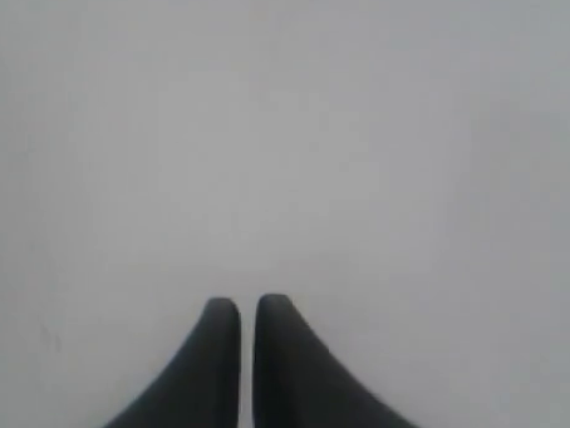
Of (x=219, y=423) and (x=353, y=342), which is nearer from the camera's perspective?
(x=219, y=423)

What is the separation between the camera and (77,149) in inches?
8.38

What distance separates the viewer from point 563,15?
226mm

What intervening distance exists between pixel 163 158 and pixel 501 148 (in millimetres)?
117

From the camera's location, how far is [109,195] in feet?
0.694

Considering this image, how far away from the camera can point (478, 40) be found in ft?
0.732

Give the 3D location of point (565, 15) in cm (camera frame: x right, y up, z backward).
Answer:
(9.9, 7.0, -22.6)

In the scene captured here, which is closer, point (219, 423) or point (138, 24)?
point (219, 423)

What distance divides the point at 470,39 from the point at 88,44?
13.5 centimetres

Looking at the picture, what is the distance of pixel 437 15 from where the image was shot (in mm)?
223

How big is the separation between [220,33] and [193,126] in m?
0.035

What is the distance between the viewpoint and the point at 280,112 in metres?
0.216

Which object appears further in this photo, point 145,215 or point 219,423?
point 145,215

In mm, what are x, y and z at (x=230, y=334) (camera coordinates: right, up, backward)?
(-9, -20, -100)

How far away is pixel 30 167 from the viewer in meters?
0.212

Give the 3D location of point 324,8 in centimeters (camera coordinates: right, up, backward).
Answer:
(1.4, 7.3, -22.0)

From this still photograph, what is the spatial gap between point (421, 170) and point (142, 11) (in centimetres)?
11.3

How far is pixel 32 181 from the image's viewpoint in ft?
0.694

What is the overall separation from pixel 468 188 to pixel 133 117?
119 millimetres

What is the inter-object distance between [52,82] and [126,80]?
0.026 meters

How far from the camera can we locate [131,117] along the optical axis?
0.214 metres
